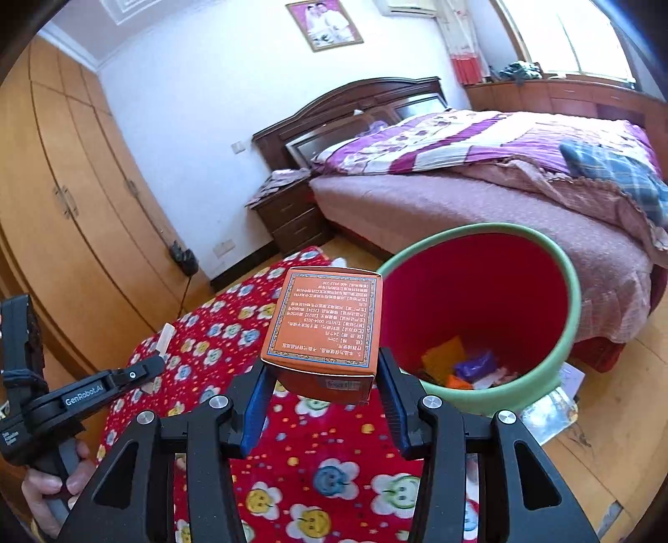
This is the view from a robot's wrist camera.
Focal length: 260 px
Measured from the camera, the orange carton at 328,329 is 9.8 cm away.
Measured point to point, the orange carton at 328,329 and pixel 349,201 are 124.3 cm apart.
The distance from pixel 198,298 to pixel 200,359 is 136.7 cm.
In camera coordinates, pixel 258,353 has a depth of 33.0 cm.
Of pixel 198,298 and pixel 206,283, nearest the camera position is pixel 198,298.
Relative to the camera, pixel 395,176 sits at a depth of 105.7 cm.
Depth-wise, of pixel 349,201 and pixel 200,359, the nearer is pixel 200,359.
